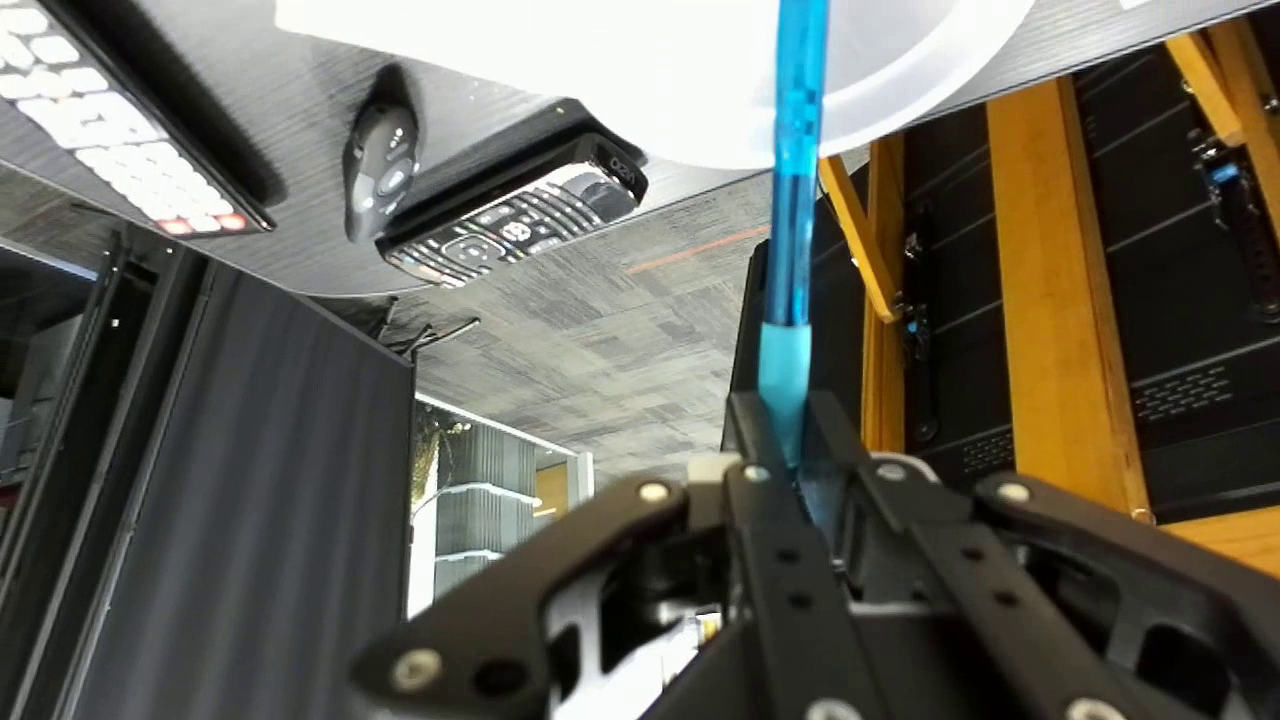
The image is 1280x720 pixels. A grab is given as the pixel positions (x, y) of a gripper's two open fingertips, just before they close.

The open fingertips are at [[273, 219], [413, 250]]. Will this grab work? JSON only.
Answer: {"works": false, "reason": "misses"}

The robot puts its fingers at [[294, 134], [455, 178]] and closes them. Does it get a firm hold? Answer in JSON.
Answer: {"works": true}

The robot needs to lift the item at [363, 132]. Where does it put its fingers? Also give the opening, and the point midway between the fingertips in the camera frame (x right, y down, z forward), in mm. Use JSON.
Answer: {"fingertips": [[321, 156], [440, 172]], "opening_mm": 50, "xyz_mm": [-118, -89, 330]}

